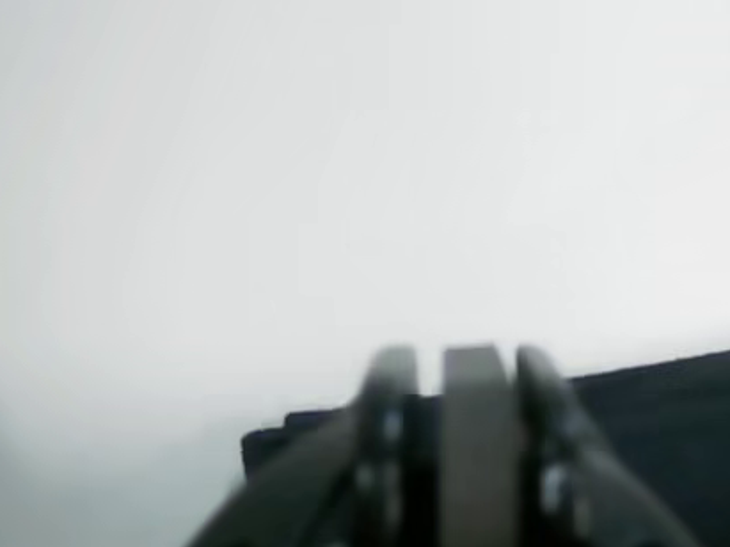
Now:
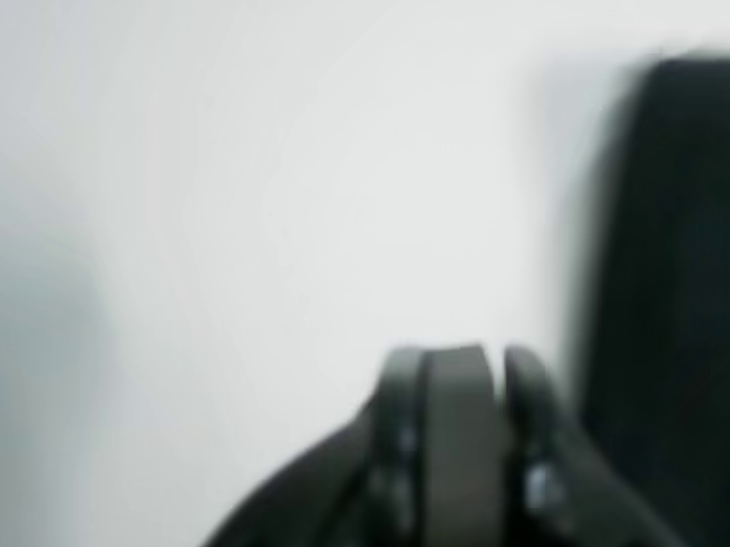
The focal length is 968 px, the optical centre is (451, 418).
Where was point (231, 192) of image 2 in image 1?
[64, 220]
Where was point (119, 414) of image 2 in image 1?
out of view
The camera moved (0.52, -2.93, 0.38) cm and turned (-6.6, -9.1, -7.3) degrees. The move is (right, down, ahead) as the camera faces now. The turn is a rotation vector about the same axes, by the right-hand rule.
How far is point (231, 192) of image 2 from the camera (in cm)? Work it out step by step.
Match in image 1: (64, 220)
Lens distortion: small
Without the rotation = (64, 220) rotated by (6.6, 9.1, 7.3) degrees = (258, 75)
Parallax in y = 75 - 192 = -117 px
Pixels from centre = 75 - 418 = -343 px
Depth = (focal length × move down - pixels from centre × move ahead) / parallax = (968 × (-2.93) - (-343) × 0.38) / (-117) = (-2836.24 - (-130.34)) / (-117) = -2705.9 / (-117) = 23.1 cm
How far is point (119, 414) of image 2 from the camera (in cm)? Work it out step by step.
Match in image 1: out of view, so can't triangulate
Depth by eye ≈ 23.6 cm
